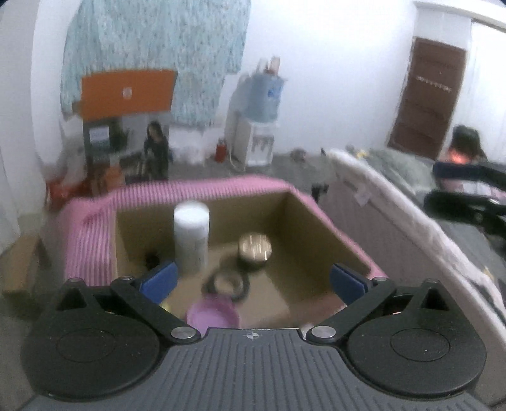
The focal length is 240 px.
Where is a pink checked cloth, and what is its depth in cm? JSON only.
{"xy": [85, 240], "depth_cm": 35.9}
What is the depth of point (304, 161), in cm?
212.6
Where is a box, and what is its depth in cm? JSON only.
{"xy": [316, 228], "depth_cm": 37.6}
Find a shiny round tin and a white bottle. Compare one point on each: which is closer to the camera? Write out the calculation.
Shiny round tin: pixel (254, 249), depth ≈ 38.0 cm
White bottle: pixel (191, 237), depth ≈ 31.5 cm
Comparison: 31.5 < 38.0
Answer: white bottle
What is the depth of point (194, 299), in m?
0.325
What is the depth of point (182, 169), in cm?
161.7
